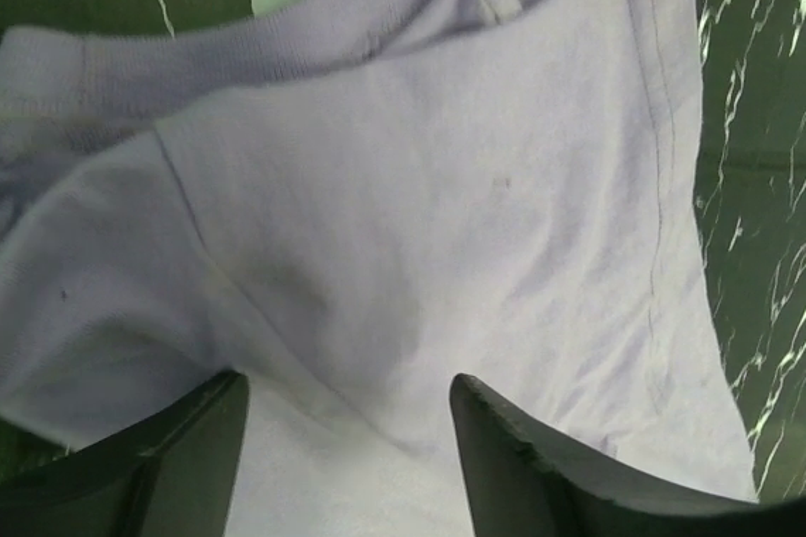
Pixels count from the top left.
1. What's the forward offset of the cloth @ (355, 209) from the fingertips along the tool axis?
1.7 inches
